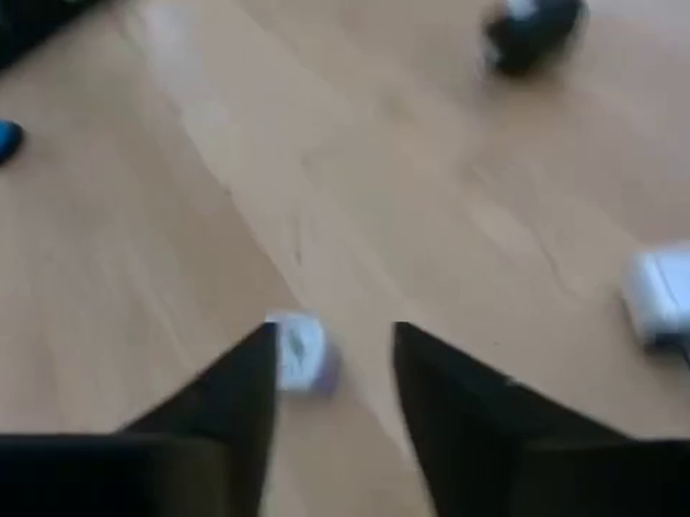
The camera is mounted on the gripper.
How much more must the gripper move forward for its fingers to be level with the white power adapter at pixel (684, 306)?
2.0 in
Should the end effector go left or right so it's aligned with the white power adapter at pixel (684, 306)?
right
